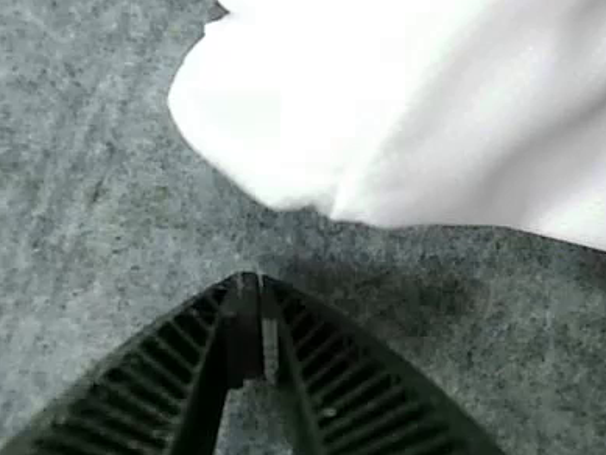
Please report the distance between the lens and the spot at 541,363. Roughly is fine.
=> 6 inches.
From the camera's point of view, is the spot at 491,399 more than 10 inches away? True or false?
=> False.
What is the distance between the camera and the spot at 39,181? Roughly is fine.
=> 6 inches.
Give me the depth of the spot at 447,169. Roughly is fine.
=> 5 inches.
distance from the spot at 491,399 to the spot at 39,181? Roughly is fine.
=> 4 inches.
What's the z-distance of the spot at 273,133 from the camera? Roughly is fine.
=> 5 inches.
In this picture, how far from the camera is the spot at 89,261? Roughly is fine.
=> 6 inches.
